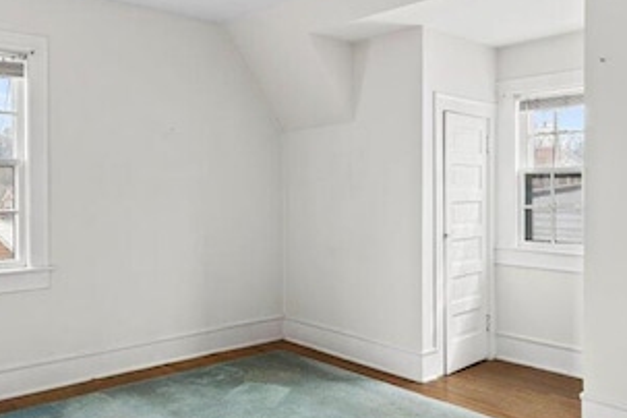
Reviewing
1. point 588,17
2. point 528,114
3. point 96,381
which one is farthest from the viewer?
point 528,114

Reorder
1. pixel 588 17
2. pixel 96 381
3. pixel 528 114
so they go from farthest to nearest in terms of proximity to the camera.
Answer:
pixel 528 114, pixel 96 381, pixel 588 17

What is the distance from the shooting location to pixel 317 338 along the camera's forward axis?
509 cm

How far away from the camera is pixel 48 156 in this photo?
3920 millimetres

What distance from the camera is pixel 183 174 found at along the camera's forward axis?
4682mm

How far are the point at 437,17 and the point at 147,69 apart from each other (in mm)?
1995

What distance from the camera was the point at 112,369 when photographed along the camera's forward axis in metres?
4.28

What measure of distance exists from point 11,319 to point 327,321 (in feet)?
7.60

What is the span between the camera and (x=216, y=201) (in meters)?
4.90

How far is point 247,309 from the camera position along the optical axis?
5.14 m

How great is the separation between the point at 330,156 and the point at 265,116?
26.8 inches

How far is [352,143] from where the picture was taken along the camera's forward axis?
15.7 ft

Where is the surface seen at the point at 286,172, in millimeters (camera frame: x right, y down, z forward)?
(-243, -305, 5357)

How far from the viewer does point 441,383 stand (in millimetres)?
4335

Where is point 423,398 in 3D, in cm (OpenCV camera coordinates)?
(65, 115, 400)

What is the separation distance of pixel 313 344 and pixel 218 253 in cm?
106

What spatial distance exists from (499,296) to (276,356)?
1737 mm

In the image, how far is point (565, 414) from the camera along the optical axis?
3805mm

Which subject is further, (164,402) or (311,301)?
(311,301)

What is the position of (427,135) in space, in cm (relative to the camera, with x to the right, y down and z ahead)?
(74, -49, 435)

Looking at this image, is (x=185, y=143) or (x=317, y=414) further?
(x=185, y=143)

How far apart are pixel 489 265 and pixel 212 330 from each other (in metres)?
2.15
